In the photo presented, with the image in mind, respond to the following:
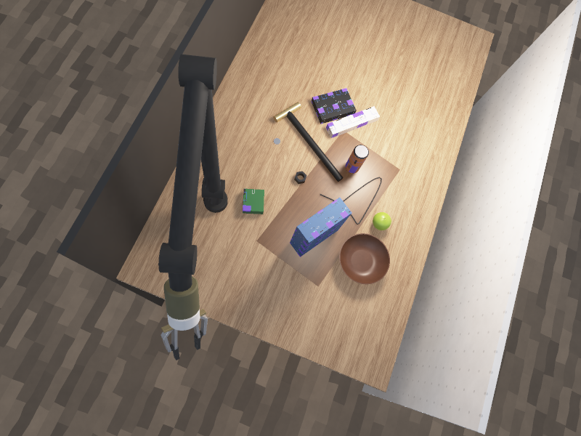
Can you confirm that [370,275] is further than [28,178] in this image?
No

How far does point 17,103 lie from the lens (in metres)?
2.422

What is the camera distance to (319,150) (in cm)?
156.6

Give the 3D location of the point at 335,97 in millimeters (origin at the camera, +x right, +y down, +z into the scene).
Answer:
(171, -455, 1632)

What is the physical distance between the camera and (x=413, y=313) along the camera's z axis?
6.240 ft

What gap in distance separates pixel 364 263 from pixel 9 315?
69.17 inches

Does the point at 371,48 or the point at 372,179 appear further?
the point at 371,48

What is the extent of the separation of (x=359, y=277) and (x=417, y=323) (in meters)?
0.520

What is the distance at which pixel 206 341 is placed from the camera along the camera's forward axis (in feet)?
7.098

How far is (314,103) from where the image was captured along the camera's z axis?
162.4 cm

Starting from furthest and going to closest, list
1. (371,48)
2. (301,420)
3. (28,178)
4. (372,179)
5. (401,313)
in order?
(28,178)
(301,420)
(371,48)
(372,179)
(401,313)

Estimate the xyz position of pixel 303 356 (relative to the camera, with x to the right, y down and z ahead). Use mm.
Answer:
(43, 440, 1380)

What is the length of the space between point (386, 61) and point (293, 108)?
456 millimetres

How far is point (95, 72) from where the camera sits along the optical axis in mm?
2528

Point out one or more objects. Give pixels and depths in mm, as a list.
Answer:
- bowl [364, 259]: 1489 mm
- box [352, 122]: 1605 mm

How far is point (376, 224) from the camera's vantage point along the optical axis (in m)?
1.489

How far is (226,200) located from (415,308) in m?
0.994

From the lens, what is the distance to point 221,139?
156.6cm
